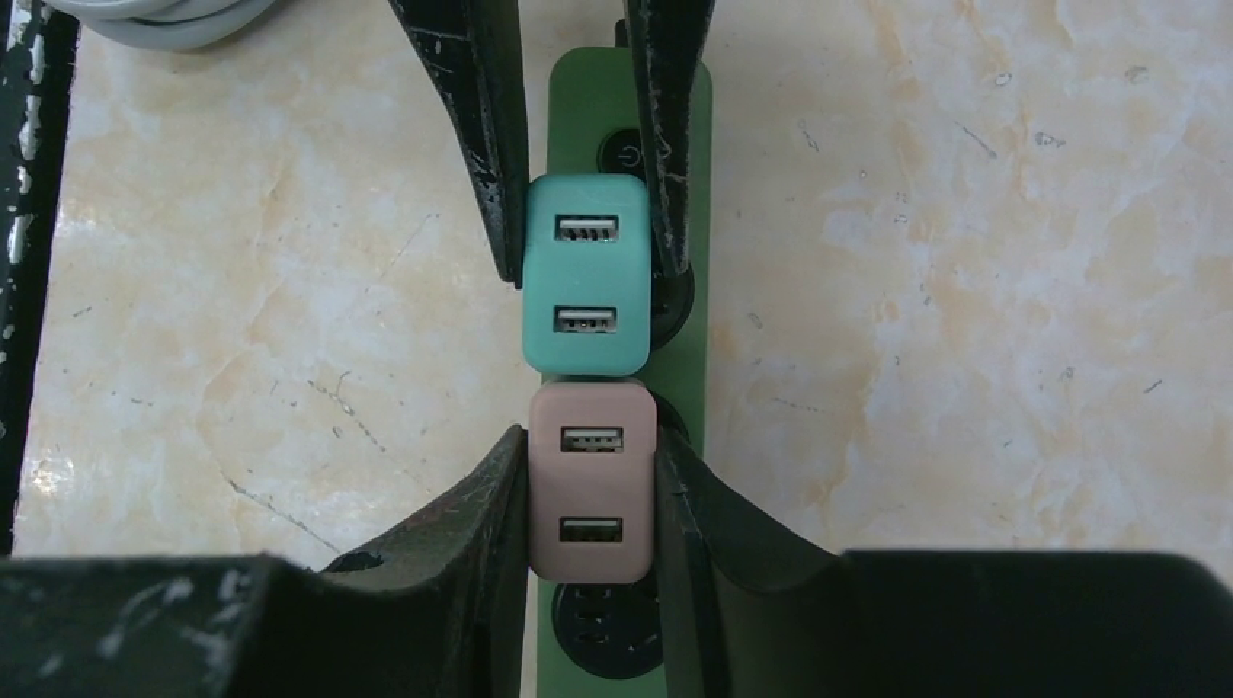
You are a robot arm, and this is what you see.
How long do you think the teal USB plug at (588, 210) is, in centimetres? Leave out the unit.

3.9

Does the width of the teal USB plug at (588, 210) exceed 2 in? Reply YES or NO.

NO.

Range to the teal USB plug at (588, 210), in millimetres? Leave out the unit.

123

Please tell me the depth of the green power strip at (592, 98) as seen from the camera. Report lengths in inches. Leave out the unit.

6.7

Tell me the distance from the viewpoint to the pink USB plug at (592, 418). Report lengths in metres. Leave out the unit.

0.124

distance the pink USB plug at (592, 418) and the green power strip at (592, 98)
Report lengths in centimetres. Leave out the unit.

9.4

